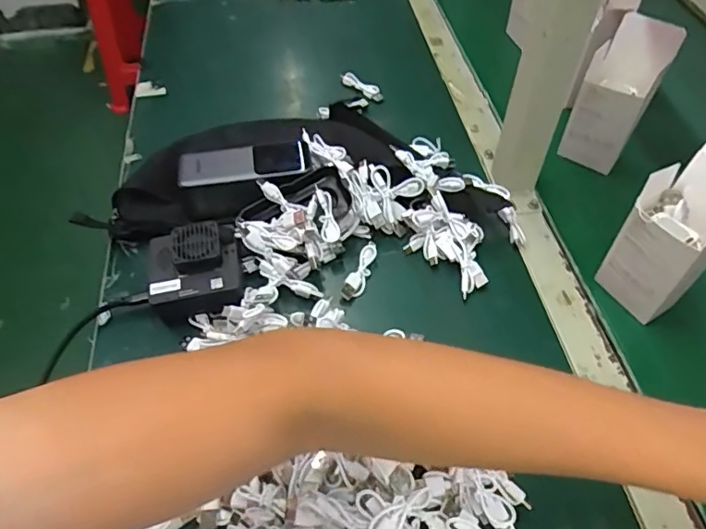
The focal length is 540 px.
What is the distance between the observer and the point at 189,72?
0.777m

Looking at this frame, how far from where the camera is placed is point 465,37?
990 millimetres

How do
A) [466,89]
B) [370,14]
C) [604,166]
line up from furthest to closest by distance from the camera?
[370,14], [466,89], [604,166]

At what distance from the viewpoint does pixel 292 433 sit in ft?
0.848

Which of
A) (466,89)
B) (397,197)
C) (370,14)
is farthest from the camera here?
(370,14)

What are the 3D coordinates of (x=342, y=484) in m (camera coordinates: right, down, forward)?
(-0.008, 0.155, 0.382)

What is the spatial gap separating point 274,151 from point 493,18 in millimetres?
606

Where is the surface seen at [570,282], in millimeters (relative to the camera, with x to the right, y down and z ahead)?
(204, 17, 508)

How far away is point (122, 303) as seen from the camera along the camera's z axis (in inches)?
18.83

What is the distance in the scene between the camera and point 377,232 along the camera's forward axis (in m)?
0.538

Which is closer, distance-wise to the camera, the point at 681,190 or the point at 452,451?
the point at 452,451

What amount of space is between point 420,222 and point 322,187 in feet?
0.340

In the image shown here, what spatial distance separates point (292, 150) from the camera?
1.821 feet

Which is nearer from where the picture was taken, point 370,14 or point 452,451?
point 452,451

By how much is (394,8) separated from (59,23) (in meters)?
1.444

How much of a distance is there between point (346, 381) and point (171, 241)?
27.6cm

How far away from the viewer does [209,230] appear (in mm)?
475

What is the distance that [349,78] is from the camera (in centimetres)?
68.6

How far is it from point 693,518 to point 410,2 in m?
0.771

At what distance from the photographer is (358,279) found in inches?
19.80

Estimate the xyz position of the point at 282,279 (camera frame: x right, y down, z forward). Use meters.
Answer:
(-0.064, 0.014, 0.491)

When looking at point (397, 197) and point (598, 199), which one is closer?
point (397, 197)

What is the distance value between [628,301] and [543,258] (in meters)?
0.084
